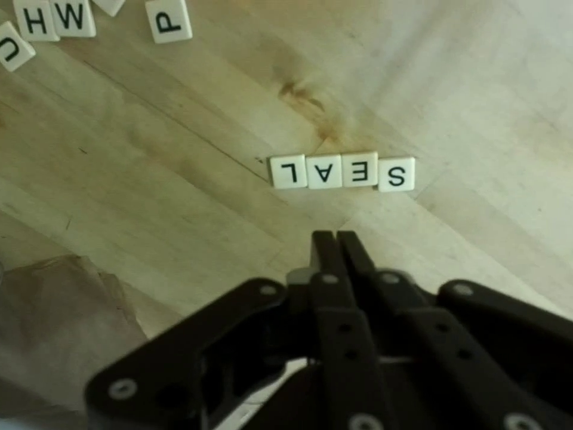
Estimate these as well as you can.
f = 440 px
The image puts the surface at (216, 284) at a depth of 28.8 cm.
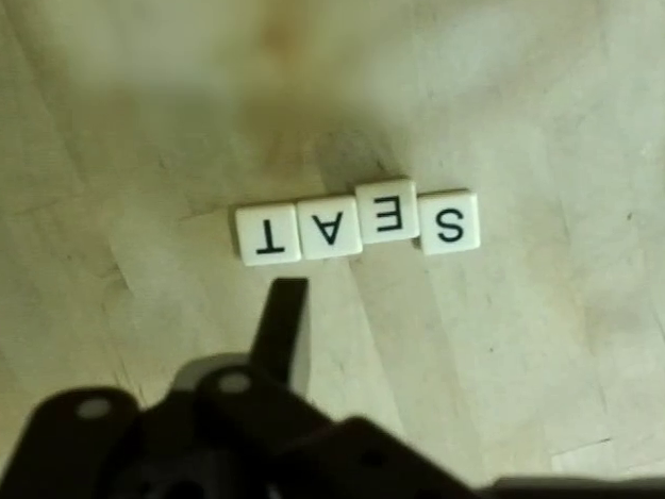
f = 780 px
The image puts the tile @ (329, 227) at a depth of 24.5 cm.
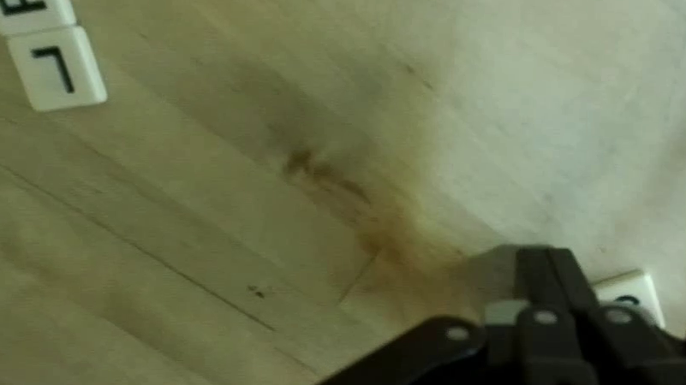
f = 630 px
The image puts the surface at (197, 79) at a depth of 16.8 cm.
